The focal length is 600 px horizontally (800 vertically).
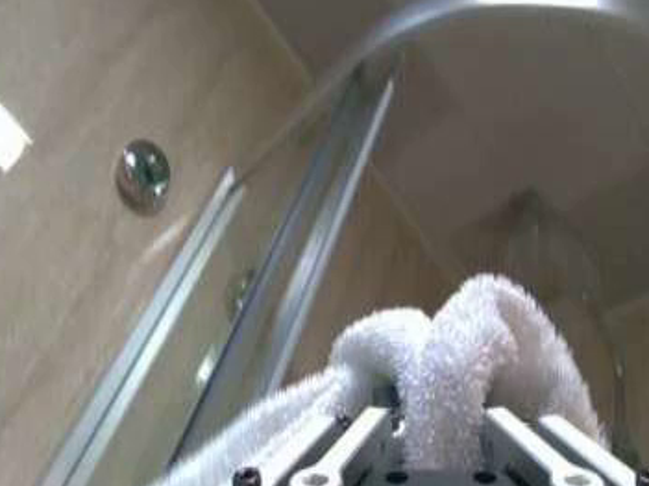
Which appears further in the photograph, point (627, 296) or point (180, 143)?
point (627, 296)

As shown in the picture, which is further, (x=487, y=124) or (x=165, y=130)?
(x=487, y=124)

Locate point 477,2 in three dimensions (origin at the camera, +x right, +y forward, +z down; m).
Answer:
(0.214, 0.806, -0.251)

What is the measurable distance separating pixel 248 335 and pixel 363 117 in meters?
0.33

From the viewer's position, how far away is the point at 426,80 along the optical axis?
1.34 meters

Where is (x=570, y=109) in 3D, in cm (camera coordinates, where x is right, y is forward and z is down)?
(54.0, 125.5, -21.9)

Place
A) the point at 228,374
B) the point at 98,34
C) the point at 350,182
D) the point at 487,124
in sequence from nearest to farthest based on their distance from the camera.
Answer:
1. the point at 228,374
2. the point at 350,182
3. the point at 98,34
4. the point at 487,124

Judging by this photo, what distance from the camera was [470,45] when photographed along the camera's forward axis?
1.25 metres

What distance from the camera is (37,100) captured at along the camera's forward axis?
1.05 metres

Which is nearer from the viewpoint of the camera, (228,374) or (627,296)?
(228,374)

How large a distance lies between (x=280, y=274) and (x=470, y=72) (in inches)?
30.19

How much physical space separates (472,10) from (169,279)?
2.002 ft

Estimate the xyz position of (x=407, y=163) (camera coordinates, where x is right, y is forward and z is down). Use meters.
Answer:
(0.211, 1.488, -0.150)

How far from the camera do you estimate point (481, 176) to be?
4.654 ft

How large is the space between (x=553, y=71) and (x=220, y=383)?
36.34 inches

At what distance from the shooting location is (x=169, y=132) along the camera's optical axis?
3.900 ft

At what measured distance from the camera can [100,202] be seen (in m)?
1.07

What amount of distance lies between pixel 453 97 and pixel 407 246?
35.2 cm

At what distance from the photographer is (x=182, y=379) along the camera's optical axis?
1019mm

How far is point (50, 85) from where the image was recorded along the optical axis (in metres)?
1.07

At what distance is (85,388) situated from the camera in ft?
3.19

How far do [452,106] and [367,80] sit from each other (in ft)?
1.57

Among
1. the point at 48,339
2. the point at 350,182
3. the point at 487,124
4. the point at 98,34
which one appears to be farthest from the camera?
the point at 487,124
